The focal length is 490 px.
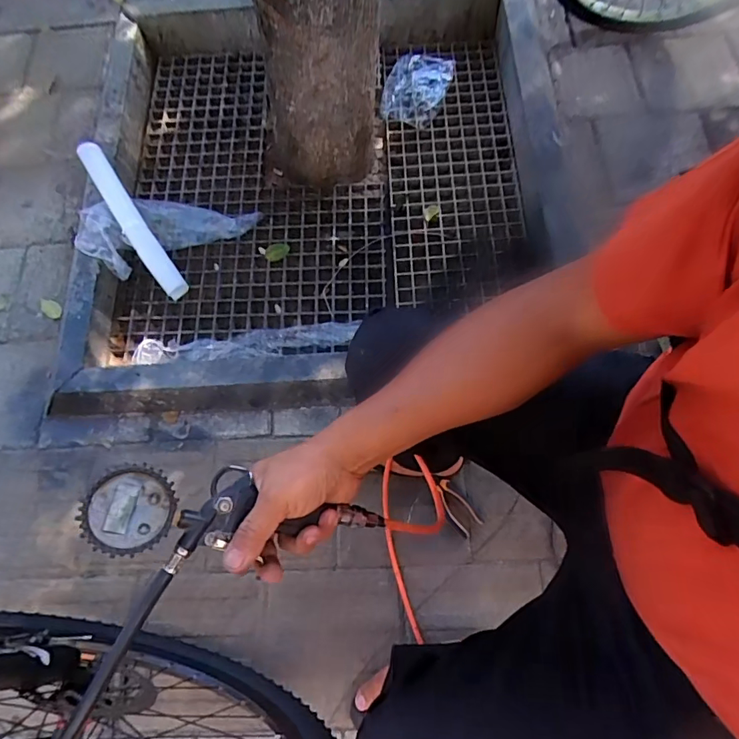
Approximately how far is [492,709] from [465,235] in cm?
95.8

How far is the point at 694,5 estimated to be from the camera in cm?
112.9

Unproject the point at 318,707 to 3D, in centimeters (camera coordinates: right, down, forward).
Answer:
(-8.6, 57.0, 82.2)

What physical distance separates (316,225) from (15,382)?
0.745 m

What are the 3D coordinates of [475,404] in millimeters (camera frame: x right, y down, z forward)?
(95, 31, 436)

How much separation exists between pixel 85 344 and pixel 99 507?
2.523ft

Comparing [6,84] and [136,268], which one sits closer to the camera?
[136,268]

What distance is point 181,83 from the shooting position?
1258 mm

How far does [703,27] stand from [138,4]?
1.442 m

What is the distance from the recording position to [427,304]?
110.7 centimetres

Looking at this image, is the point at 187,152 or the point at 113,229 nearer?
the point at 113,229

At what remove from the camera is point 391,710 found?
17.18 inches

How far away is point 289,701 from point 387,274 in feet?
2.748

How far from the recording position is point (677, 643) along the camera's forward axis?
322mm

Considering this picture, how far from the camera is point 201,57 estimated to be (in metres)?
1.250

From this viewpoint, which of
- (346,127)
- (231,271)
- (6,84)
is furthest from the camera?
(6,84)

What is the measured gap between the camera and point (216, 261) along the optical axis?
1146 mm

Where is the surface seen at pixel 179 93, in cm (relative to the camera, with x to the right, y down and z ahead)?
(-49.2, -71.3, 125.8)

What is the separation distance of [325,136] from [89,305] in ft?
2.039

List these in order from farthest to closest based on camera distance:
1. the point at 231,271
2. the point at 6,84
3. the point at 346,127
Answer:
the point at 6,84 > the point at 231,271 > the point at 346,127

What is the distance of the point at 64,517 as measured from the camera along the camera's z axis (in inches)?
37.60

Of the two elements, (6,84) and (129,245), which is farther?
(6,84)

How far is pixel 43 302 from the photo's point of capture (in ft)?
3.541
